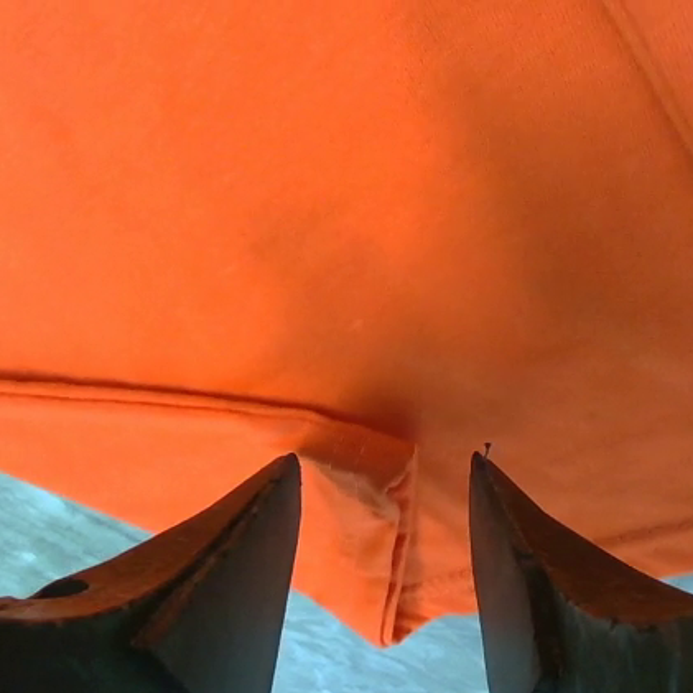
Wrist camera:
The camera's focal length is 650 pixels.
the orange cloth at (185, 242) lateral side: Left
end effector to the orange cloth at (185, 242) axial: 2.4 cm
